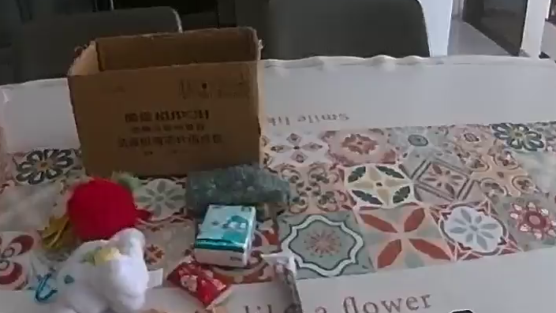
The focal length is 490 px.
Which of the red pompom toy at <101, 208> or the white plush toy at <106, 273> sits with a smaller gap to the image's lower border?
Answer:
the white plush toy
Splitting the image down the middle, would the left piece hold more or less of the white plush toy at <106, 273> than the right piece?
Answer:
more
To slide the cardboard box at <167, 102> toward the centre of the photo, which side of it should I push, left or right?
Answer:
left
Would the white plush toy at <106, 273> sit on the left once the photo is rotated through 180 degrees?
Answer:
no
